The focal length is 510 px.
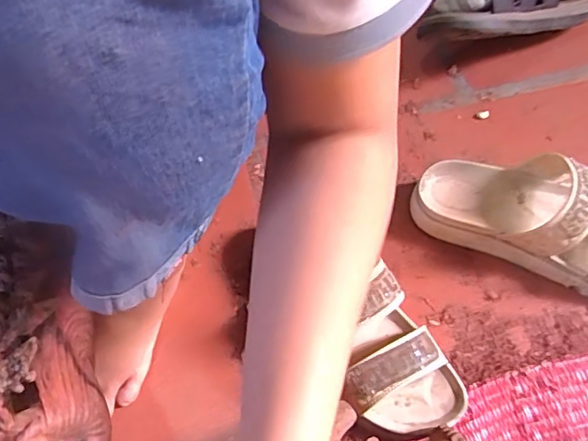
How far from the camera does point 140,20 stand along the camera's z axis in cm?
11.7

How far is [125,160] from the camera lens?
0.150m

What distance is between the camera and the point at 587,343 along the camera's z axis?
454 mm

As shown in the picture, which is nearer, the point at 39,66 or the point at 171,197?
the point at 39,66

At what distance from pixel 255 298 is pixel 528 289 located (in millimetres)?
311

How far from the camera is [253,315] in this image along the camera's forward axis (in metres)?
0.285

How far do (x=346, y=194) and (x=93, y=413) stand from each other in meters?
0.206

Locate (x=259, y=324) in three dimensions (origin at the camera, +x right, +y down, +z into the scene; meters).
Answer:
(-0.019, 0.057, 0.274)

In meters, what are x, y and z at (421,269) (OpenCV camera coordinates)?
(0.120, 0.048, 0.493)

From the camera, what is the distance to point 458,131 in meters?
0.588

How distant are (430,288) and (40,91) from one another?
424 mm

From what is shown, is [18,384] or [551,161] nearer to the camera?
[18,384]

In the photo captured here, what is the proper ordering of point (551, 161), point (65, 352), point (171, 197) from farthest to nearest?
point (551, 161), point (65, 352), point (171, 197)

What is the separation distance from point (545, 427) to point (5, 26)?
0.455m

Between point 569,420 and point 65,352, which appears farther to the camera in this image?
point 569,420

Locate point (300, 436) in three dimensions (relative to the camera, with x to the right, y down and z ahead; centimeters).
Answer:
(0.3, 10.2, 23.5)

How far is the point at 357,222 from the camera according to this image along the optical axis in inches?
10.97

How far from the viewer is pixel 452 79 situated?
0.630 m

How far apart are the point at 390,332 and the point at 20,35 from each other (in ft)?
1.295

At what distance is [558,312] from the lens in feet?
1.553

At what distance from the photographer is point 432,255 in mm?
502

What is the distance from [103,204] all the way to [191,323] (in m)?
0.311

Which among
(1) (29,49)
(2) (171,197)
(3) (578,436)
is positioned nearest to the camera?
(1) (29,49)
